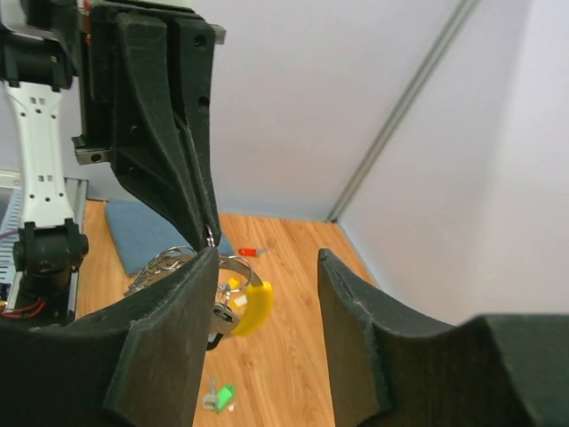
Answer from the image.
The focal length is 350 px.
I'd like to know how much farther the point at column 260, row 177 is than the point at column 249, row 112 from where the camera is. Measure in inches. 5.4
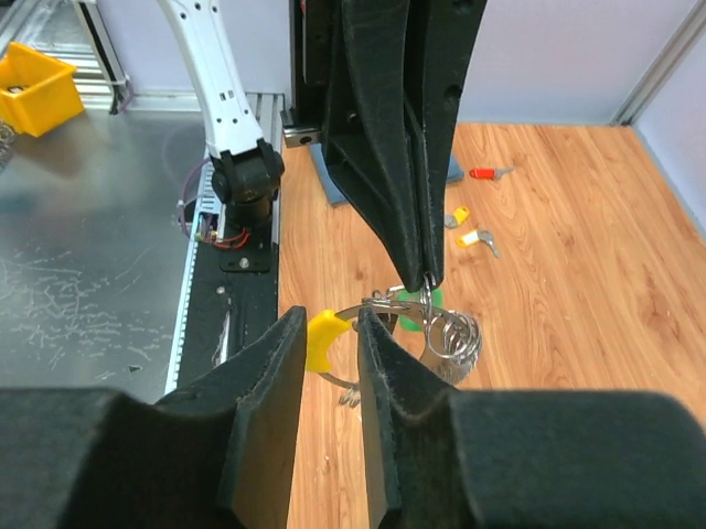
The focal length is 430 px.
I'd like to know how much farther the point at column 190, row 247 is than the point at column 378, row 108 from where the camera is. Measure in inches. 18.4
